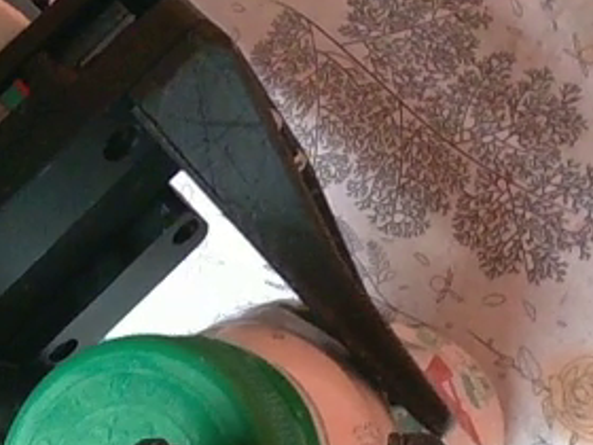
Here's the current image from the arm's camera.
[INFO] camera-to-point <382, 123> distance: 31.4 cm.
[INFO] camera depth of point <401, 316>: 29.7 cm.
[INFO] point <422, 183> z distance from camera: 30.5 cm.
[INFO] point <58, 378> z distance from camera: 10.4 cm.
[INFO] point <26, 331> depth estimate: 17.8 cm.
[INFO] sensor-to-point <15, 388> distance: 16.4 cm.
